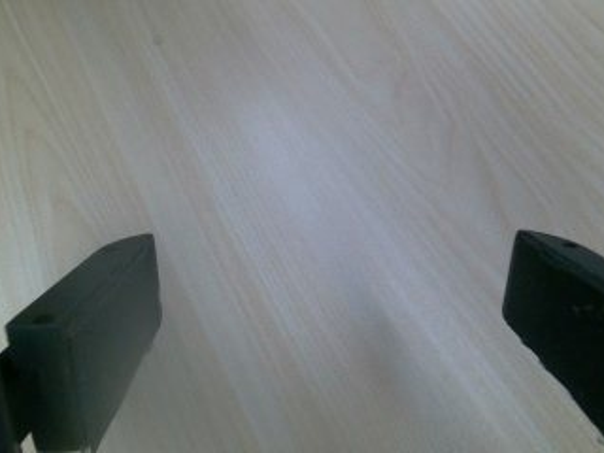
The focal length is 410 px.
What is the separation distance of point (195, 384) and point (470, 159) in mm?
158

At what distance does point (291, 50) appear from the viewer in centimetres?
21.5

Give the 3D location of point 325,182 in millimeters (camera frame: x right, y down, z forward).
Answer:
(11, -21, 192)

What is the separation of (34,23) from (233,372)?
22.1 centimetres

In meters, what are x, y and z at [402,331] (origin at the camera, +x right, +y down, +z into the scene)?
(0.042, 0.044, 0.172)

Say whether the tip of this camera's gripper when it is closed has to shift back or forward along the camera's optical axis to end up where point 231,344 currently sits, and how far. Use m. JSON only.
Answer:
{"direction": "forward", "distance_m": 0.060}

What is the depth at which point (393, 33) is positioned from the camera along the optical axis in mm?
216

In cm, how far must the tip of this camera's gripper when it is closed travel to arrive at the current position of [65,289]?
6.4

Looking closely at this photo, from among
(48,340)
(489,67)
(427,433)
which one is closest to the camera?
(48,340)

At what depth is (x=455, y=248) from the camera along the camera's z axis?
181 millimetres

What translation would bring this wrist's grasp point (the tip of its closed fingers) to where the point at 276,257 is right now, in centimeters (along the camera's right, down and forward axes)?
(-1.8, 0.7, 7.0)

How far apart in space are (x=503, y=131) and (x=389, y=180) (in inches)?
2.38

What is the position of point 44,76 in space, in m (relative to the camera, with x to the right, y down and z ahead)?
(-0.138, -0.080, 0.216)

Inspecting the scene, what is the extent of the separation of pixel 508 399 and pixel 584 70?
0.534 ft

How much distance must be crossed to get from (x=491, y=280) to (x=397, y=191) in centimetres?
5.6

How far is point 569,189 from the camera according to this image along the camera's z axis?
0.614ft

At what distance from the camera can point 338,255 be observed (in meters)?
0.182

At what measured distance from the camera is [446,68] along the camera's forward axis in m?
0.208

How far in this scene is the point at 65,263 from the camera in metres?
0.185

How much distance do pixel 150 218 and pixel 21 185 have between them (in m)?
0.068

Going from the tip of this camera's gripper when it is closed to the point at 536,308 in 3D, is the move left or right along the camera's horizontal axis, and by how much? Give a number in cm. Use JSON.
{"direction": "right", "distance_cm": 4.3}

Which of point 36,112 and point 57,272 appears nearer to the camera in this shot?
point 57,272

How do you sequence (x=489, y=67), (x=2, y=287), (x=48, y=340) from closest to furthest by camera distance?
(x=48, y=340)
(x=2, y=287)
(x=489, y=67)

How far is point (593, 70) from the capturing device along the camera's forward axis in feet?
0.671

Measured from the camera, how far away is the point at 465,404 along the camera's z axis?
16.3cm

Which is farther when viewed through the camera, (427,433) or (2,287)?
(2,287)

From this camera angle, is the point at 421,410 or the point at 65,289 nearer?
the point at 65,289
